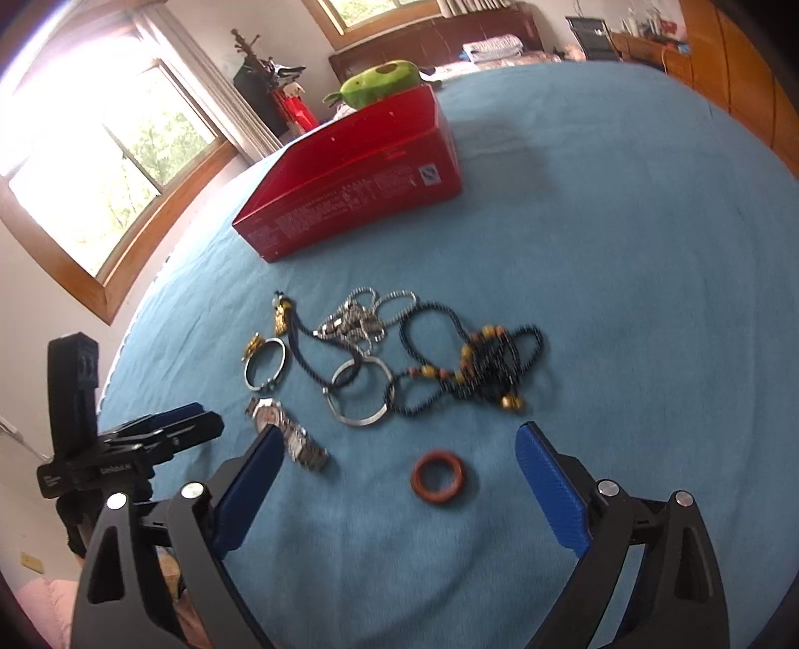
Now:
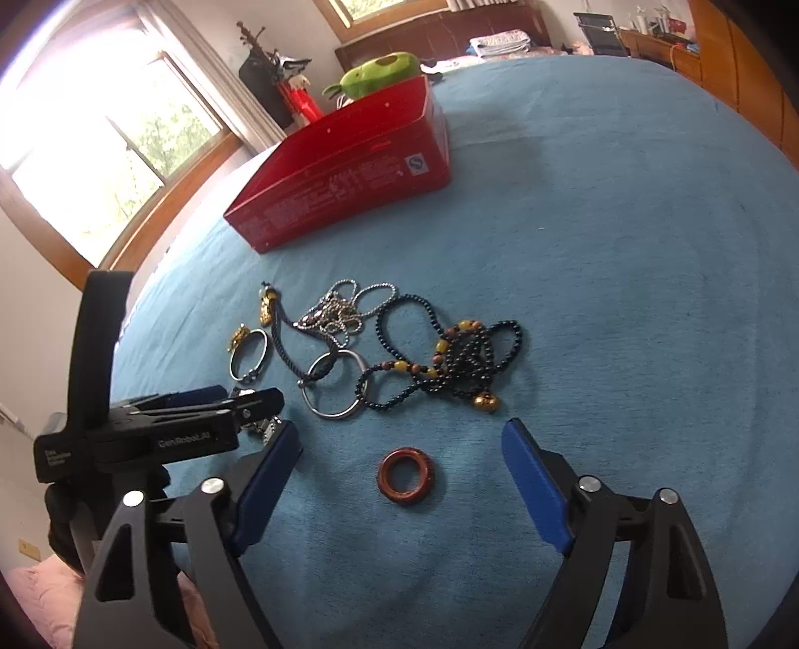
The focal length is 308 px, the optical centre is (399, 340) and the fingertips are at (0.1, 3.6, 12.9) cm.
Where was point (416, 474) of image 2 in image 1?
[449, 475]
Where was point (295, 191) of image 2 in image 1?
[307, 200]
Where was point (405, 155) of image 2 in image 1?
[418, 165]
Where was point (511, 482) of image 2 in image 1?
[527, 484]
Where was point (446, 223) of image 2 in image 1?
[461, 232]
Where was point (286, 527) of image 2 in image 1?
[317, 535]
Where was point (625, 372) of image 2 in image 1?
[637, 373]
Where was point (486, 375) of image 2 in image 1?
[512, 379]
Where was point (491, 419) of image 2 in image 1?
[517, 421]
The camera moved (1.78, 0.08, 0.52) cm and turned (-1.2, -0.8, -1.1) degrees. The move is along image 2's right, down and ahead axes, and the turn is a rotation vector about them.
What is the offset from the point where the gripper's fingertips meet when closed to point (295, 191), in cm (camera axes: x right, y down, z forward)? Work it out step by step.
Same point in image 1: (307, 200)
Lens distortion: too large to triangulate
Depth ≈ 25.7 cm
Right of the camera ≈ -9.9 cm
Down from the camera ≈ -14.3 cm
From the fingertips = (right, down, depth) − fingertips = (-9.9, -14.3, 25.7) − (0.1, 3.6, 12.9) = (-10.0, -17.9, 12.8) cm
Between the fingers? no
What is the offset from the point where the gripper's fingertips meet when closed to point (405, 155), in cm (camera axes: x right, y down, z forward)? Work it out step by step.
Same point in image 1: (418, 165)
Lens distortion: too large to triangulate
Depth ≈ 22.2 cm
Right of the camera ≈ 0.5 cm
Down from the camera ≈ -15.4 cm
From the fingertips = (right, down, depth) − fingertips = (0.5, -15.4, 22.2) − (0.1, 3.6, 12.9) = (0.4, -19.0, 9.3) cm
Between the fingers? no
